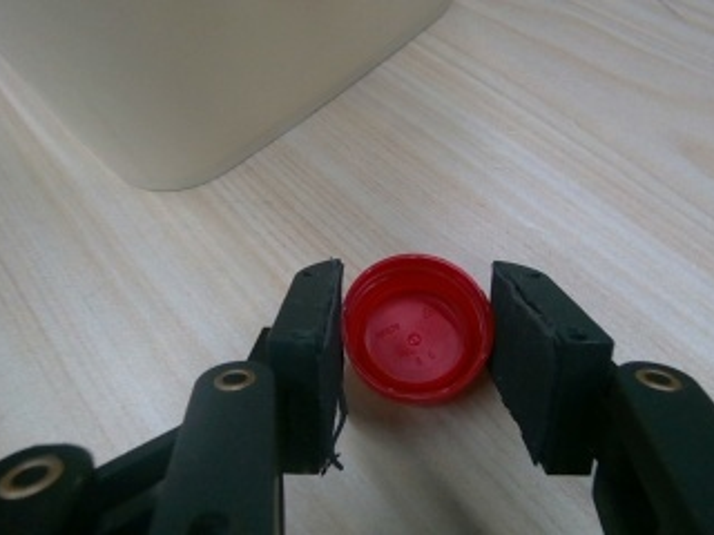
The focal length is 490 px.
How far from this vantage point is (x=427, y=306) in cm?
9.5

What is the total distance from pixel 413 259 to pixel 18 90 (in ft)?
0.54

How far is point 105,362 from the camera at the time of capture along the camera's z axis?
12.1cm

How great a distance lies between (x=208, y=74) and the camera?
120 mm

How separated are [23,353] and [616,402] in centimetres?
13.3

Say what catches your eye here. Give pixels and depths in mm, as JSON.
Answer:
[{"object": "red cap", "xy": [418, 326], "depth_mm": 93}, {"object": "tub", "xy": [204, 79], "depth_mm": 119}]

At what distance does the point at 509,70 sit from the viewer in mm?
155

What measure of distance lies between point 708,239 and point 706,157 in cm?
2.8

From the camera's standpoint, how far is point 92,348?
0.12 metres

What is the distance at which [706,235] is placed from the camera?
0.12 metres

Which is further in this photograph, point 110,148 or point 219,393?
point 110,148

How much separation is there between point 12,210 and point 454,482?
146mm

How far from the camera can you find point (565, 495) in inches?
3.80

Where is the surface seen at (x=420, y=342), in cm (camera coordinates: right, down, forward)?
(1.2, 1.4, 9.2)

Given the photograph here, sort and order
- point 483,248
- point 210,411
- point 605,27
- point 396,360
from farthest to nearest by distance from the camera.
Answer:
point 605,27, point 483,248, point 396,360, point 210,411

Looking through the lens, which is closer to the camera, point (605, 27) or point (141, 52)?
point (141, 52)

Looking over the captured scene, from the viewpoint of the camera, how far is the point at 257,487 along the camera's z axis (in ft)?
0.17

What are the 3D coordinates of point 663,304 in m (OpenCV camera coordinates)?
(0.074, 0.009, 0.113)
